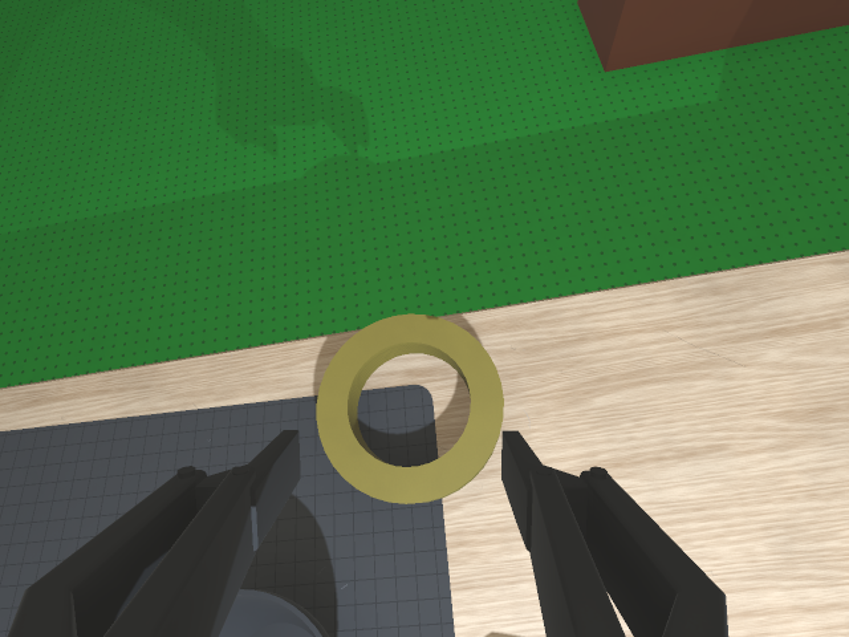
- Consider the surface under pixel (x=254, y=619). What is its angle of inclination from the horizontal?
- about 60°
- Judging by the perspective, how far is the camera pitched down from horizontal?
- about 67°
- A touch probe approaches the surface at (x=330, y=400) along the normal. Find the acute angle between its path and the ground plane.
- about 90°
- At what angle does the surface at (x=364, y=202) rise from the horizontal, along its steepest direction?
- about 0°
